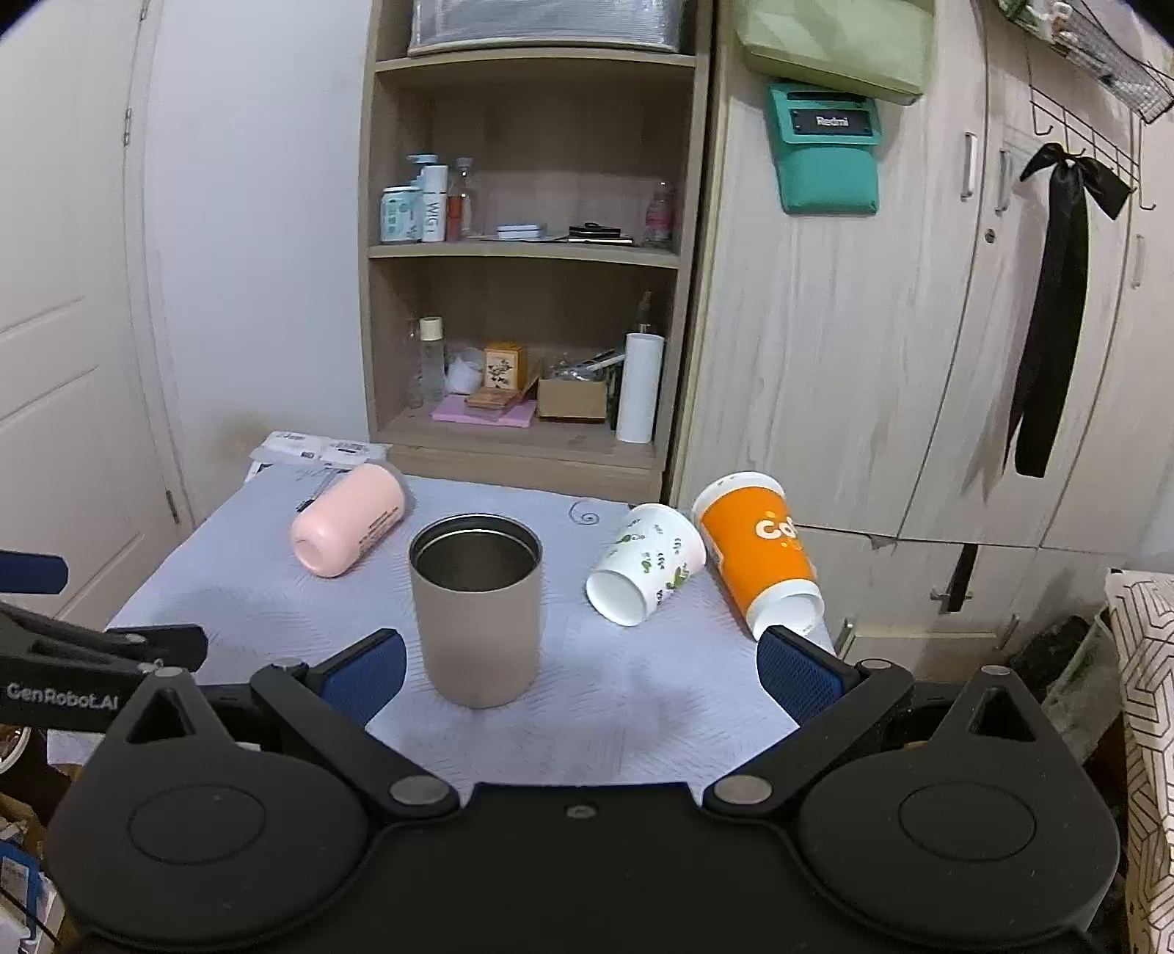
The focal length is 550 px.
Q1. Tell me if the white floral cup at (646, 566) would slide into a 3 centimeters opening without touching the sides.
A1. no

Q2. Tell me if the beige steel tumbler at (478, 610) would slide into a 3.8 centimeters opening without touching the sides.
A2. no

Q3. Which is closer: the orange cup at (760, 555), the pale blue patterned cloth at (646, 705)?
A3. the pale blue patterned cloth

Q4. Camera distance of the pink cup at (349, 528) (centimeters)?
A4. roughly 40.3 centimeters

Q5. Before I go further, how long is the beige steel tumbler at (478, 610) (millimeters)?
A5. roughly 119 millimeters

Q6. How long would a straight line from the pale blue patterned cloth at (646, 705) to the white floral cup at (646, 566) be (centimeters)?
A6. roughly 9.8 centimeters

